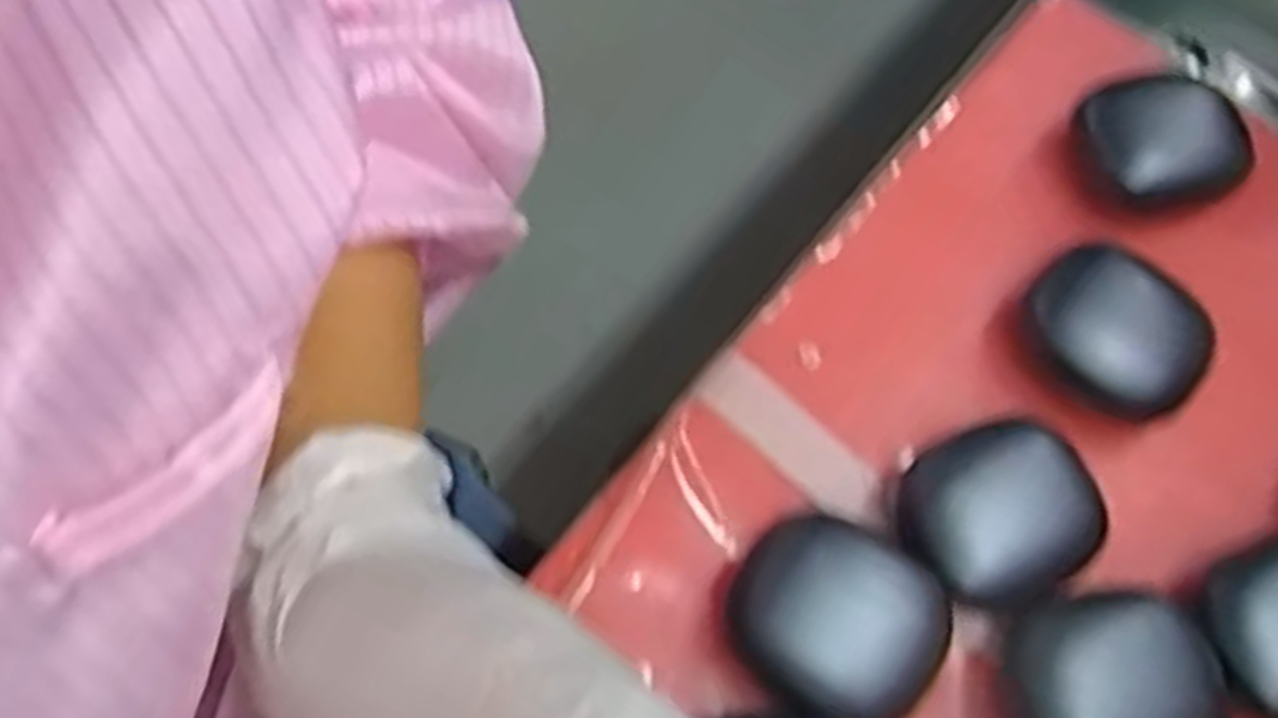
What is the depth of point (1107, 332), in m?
0.341
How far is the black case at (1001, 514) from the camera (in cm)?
32.2
